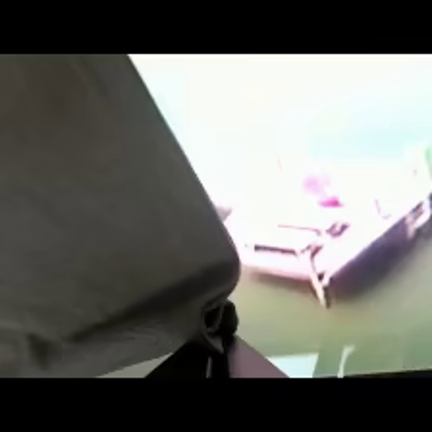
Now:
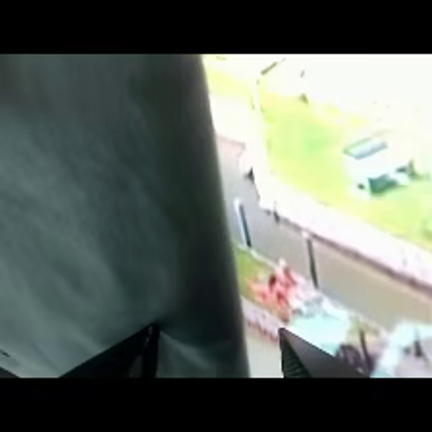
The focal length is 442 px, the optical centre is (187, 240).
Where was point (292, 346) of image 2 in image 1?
on the gripper
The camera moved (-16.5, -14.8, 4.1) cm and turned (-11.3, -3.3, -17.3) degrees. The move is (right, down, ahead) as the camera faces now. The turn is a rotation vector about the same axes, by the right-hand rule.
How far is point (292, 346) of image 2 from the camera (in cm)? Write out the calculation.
In image 1: it moves with the camera, so can't triangulate
Estimated depth ≈ 16.7 cm
